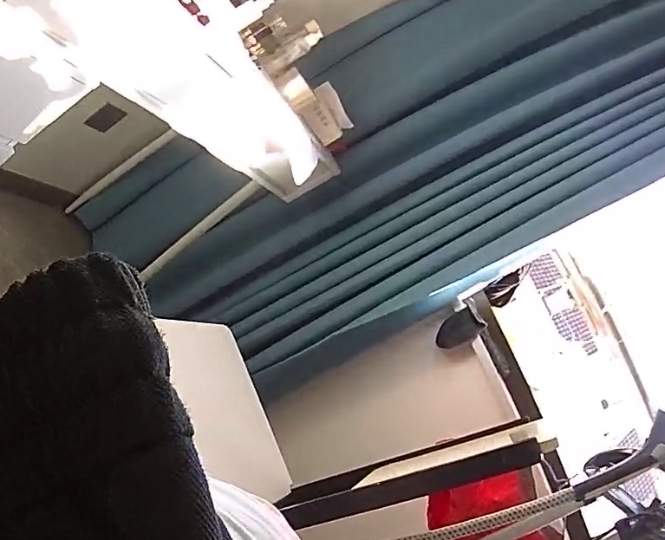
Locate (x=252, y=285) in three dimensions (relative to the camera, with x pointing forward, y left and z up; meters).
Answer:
(1.772, 0.218, -0.042)

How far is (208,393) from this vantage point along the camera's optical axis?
3.767 ft

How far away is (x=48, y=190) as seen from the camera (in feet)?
5.797

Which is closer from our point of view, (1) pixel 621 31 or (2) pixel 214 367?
(2) pixel 214 367

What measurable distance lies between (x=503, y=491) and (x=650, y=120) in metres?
1.062

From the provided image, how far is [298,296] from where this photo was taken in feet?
5.644

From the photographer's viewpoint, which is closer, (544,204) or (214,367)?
(214,367)

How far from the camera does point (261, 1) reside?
1.356 meters

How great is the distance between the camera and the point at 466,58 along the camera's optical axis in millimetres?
1728

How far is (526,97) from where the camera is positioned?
5.540 feet

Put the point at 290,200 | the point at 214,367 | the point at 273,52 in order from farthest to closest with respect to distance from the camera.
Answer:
the point at 290,200
the point at 273,52
the point at 214,367

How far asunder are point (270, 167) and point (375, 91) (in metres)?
0.484

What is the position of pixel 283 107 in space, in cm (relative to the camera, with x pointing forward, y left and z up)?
(134.7, 9.5, 34.6)

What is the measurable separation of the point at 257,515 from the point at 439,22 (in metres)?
1.563

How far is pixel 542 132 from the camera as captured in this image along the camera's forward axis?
1654 mm

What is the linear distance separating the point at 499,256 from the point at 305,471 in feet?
2.588

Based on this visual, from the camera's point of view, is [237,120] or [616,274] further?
[616,274]

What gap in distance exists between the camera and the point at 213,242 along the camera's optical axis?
1785 mm

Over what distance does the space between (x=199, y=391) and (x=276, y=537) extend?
0.592 meters

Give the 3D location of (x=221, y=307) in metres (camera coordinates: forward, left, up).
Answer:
(1.782, 0.307, -0.102)

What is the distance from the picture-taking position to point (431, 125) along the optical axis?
5.693 feet

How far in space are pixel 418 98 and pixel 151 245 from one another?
2.860 feet

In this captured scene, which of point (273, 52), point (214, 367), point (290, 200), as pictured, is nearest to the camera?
point (214, 367)
